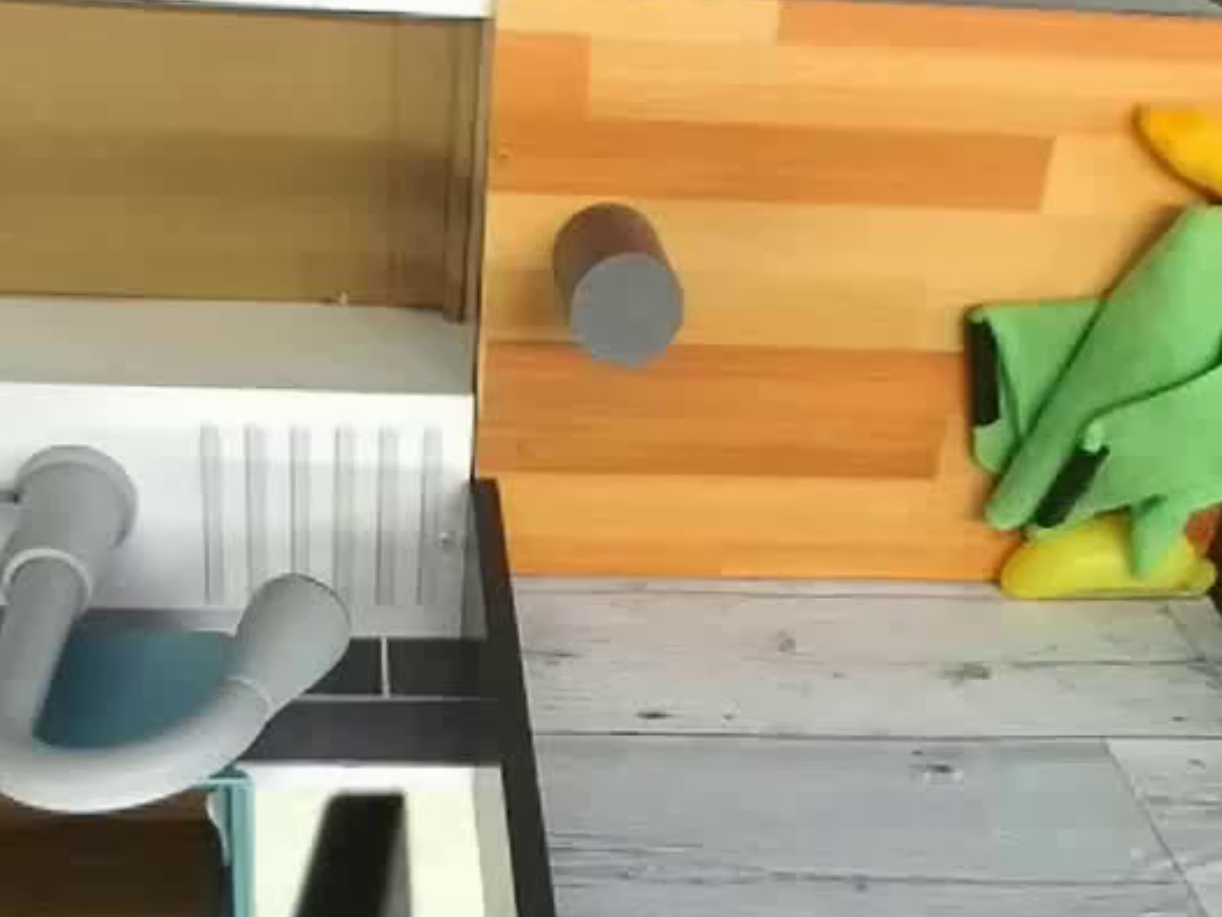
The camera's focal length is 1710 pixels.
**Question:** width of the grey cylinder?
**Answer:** 4.3 centimetres

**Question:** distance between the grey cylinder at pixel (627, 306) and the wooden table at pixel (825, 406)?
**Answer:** 13.2 centimetres

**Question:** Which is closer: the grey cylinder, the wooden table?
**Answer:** the grey cylinder

